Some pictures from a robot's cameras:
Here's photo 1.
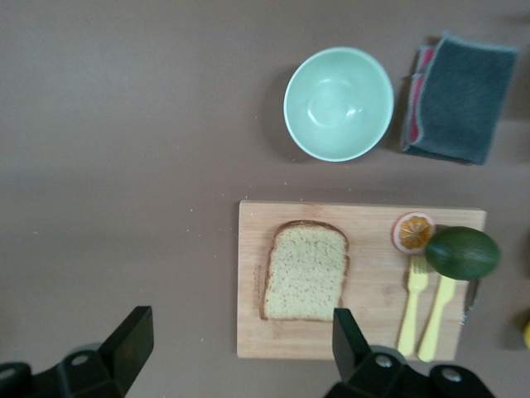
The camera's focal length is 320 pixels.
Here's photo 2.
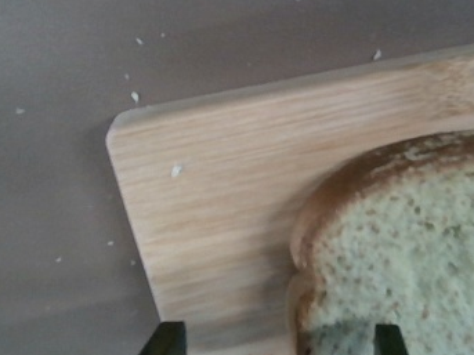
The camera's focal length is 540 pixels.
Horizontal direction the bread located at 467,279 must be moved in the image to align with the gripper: left.
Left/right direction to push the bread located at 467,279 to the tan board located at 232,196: left.
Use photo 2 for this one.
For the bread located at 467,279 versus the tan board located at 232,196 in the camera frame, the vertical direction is down.
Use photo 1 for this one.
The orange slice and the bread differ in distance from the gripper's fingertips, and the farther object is the orange slice.
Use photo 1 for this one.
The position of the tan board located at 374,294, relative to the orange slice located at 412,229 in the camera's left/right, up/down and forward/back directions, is 41 millimetres to the left, 94 millimetres down and 29 millimetres forward.
